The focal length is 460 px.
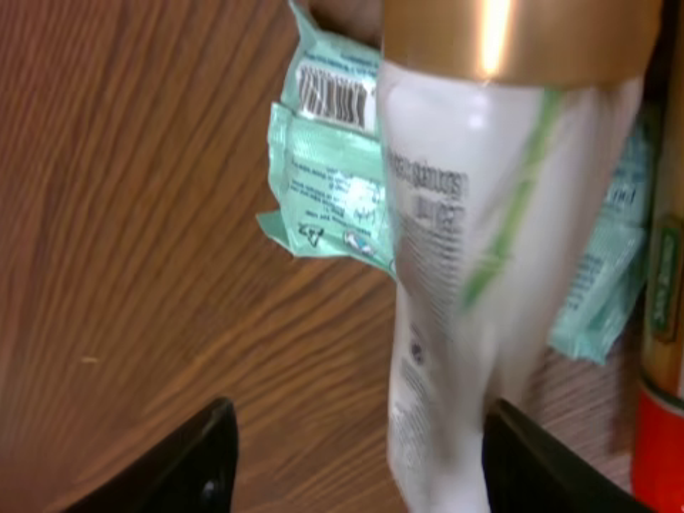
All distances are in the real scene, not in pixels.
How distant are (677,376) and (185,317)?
207 mm

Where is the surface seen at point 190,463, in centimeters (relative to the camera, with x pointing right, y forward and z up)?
(-2.3, 7.1, -3.2)

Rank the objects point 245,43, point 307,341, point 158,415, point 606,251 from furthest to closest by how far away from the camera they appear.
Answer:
point 158,415, point 307,341, point 245,43, point 606,251

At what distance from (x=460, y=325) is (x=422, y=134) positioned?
0.142 feet

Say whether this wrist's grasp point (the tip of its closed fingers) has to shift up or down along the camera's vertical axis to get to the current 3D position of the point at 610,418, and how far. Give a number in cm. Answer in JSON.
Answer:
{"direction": "down", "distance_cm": 2.5}

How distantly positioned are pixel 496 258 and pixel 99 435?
1.067 ft

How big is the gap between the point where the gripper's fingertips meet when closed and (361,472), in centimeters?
15.5

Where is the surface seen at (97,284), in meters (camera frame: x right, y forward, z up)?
(-0.135, 0.259, -0.015)

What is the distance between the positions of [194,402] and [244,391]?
41 mm

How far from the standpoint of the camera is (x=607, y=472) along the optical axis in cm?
17.6

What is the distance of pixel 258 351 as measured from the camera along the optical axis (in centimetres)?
22.7

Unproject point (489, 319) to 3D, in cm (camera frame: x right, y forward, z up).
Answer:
(3.3, 10.3, -1.4)

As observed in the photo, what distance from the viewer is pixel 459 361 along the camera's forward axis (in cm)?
10.7

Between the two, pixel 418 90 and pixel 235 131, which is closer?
pixel 418 90

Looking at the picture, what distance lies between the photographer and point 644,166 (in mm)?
121

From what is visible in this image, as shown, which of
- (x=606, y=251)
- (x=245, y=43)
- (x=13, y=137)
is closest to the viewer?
(x=606, y=251)

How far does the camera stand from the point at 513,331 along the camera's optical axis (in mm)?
104

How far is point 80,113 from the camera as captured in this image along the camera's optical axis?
21.5 centimetres

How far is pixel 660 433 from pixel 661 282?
44mm

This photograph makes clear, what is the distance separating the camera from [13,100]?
0.752 ft

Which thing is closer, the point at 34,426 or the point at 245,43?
the point at 245,43

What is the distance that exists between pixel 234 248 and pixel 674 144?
0.540ft

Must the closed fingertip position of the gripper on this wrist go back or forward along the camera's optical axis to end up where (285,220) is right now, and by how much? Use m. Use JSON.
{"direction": "forward", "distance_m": 0.065}

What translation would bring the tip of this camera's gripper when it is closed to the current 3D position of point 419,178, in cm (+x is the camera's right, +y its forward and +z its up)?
(1.4, 0.4, 5.1)

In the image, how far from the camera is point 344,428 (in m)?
0.22

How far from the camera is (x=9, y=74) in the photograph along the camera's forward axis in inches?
8.82

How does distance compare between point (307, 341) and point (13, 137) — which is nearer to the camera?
point (307, 341)
